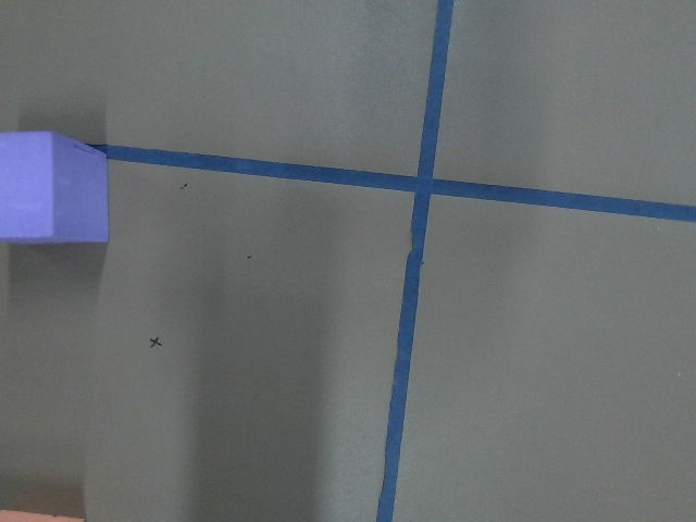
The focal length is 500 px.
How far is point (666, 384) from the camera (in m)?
0.324
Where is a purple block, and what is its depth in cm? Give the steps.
Pixel: (52, 186)
Opposite edges: (54, 133), (54, 243)
Span in the image = 243 − 133 = 110 px
True span ≈ 6.2 cm
Distance from the camera = focal length × true span / span in the image = 500 × 6.2 / 110 = 28.2 cm
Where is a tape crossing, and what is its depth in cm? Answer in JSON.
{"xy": [421, 188], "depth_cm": 33.2}
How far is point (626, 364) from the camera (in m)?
0.325
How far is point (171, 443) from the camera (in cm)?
33.6
